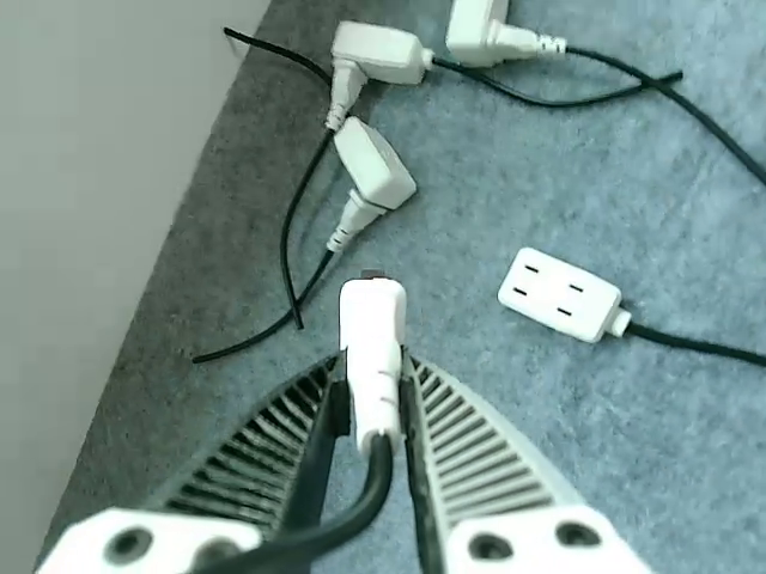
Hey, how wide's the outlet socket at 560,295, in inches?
1.2 inches.

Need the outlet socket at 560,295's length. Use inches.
2.2 inches.

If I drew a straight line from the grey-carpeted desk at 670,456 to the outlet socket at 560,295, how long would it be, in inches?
3.3 inches.

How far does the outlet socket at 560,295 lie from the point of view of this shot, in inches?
9.7 inches.

